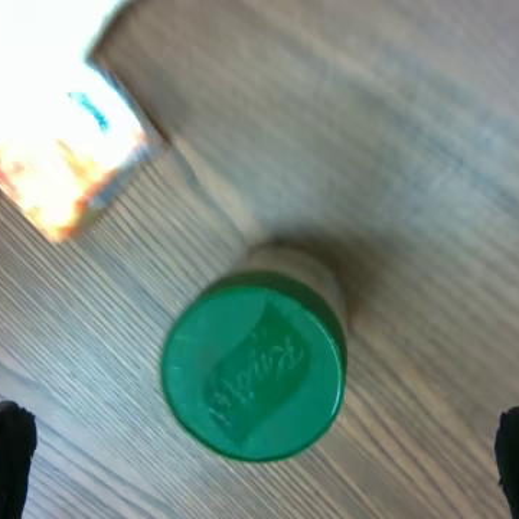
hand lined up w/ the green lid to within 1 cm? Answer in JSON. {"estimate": false}
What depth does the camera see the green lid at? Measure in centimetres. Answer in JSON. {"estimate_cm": 15.9}
